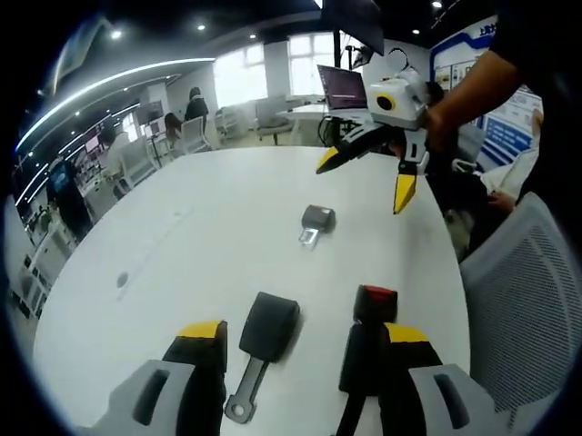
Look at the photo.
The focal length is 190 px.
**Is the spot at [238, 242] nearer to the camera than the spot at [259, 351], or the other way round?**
spot at [259, 351]

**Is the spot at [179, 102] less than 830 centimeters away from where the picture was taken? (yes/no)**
yes

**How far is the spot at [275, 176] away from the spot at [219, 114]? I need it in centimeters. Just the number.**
438.2

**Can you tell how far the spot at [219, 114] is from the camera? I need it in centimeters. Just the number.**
354.7

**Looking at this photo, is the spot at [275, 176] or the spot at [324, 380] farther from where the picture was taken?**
spot at [275, 176]

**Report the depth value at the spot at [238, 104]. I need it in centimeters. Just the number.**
362.0

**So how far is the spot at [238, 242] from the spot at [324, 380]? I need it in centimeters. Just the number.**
24.8

